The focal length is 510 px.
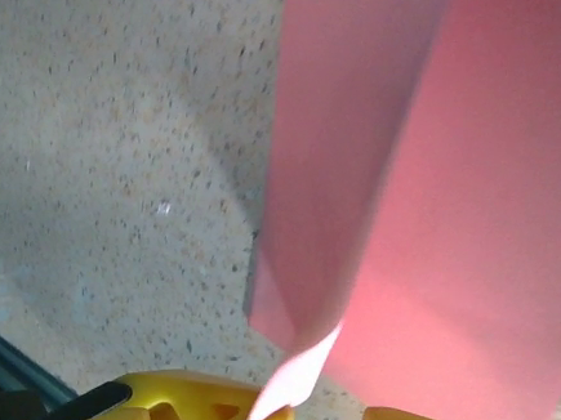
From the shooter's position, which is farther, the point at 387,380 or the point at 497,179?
the point at 387,380

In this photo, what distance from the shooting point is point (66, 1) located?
0.839 feet

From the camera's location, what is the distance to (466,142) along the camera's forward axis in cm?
12.2

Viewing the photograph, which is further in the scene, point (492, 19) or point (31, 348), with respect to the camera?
point (31, 348)

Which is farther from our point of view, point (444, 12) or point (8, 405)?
point (8, 405)

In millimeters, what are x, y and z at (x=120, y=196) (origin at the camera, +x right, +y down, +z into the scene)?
(-76, -6, 236)

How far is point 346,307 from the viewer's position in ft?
0.482

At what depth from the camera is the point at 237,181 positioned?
0.583 ft

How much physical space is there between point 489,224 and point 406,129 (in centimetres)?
3.1

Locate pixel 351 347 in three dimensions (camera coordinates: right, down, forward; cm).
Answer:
(2.1, 4.1, 15.0)

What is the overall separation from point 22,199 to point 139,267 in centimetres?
15.0

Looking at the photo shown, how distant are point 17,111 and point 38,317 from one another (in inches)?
5.47

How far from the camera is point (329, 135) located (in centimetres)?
14.9

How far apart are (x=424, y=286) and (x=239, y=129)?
0.271 feet

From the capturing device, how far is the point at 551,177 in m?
0.110

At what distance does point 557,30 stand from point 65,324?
291mm

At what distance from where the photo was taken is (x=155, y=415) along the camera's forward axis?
4.47 inches

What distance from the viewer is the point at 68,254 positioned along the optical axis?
0.286 m

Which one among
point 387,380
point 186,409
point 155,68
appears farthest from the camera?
point 155,68

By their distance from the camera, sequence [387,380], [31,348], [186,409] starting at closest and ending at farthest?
[186,409]
[387,380]
[31,348]

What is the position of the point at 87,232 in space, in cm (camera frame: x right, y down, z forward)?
(-10.4, 1.2, 26.5)

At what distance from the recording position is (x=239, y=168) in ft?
0.581

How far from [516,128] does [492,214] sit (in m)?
0.020
